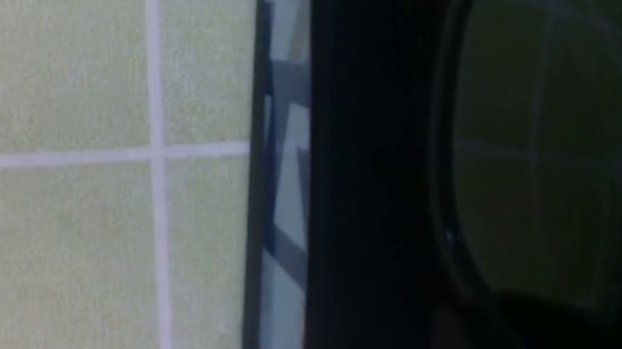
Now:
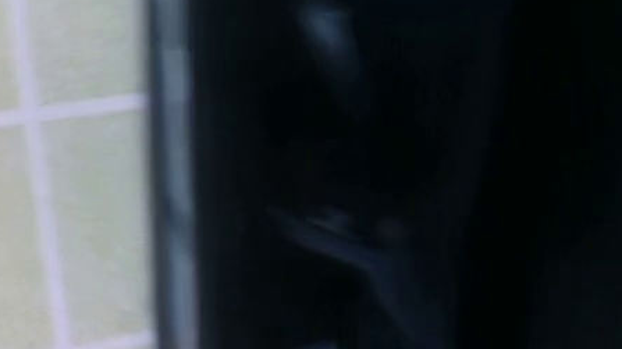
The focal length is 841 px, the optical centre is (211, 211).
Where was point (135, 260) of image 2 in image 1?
[235, 288]
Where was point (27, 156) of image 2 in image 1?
[151, 187]
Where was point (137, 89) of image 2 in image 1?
[247, 137]
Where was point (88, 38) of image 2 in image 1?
[214, 89]
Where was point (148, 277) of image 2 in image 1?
[244, 304]
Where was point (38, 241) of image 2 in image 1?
[152, 263]
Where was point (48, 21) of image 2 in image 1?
[182, 72]
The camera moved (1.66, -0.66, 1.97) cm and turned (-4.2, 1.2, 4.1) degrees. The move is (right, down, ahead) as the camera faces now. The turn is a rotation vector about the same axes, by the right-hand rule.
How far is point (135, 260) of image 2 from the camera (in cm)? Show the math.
Same point in image 1: (235, 288)
Lens distortion: small
Without the rotation = (235, 288) rotated by (4.2, -1.2, -4.1) degrees = (221, 225)
Disparity in x = 221 - 135 = 86 px
Pixels from centre = 221 - 211 = 10 px
Depth = (focal length * move right - pixels from centre * move ahead) / disparity = (841 * 1.66 - 10 * 1.97) / 86 = (1396.06 - 19.7) / 86 = 1376.36 / 86 = 16.0 cm
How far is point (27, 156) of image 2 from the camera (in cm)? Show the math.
Same point in image 1: (151, 187)
Lens distortion: small
Without the rotation = (151, 187) rotated by (4.2, -1.2, -4.1) degrees = (129, 130)
Disparity in x = 129 - 27 = 102 px
Pixels from centre = 129 - 211 = -82 px
Depth = (focal length * move right - pixels from centre * move ahead) / disparity = (841 * 1.66 - (-82) * 1.97) / 102 = (1396.06 - (-161.54)) / 102 = 1557.6 / 102 = 15.3 cm
